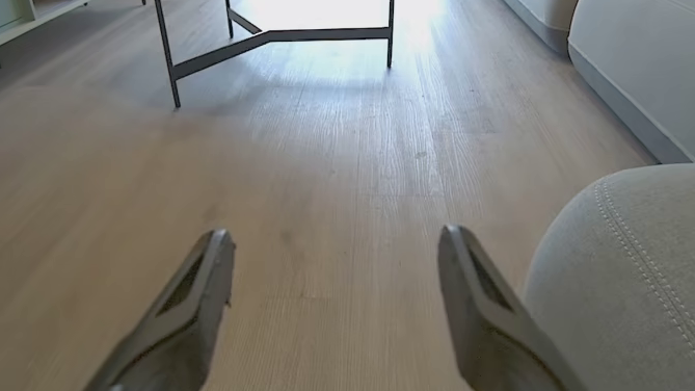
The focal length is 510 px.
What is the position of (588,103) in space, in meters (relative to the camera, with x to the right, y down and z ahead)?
(0.650, -0.249, 1.380)

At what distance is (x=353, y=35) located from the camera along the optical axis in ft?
5.196

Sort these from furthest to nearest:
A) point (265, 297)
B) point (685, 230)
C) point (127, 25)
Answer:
point (127, 25)
point (265, 297)
point (685, 230)

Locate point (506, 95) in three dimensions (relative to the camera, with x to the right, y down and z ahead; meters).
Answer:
(0.446, -0.282, 1.430)

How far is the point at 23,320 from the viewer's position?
2.590ft

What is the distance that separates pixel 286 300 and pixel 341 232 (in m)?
0.187

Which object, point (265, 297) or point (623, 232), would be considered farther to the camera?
point (265, 297)

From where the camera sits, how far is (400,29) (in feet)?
6.460

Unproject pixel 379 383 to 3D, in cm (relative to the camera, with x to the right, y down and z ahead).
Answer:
(4.3, 24.3, 69.0)

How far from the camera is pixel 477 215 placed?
980mm

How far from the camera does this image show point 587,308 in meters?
0.404

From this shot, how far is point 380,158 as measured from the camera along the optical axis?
1.163m

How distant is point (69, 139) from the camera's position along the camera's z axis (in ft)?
4.218

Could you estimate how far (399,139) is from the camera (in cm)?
123.7

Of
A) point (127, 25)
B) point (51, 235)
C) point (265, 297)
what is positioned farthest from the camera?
point (127, 25)

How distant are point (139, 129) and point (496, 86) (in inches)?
39.40

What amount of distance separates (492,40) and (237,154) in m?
1.126

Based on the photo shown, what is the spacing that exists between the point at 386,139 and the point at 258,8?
1.368 meters

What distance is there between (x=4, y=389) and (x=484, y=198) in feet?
2.786

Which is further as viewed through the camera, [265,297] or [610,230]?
[265,297]

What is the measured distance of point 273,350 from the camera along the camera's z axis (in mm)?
736

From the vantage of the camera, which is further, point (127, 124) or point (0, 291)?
point (127, 124)

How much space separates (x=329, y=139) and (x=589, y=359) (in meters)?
0.921
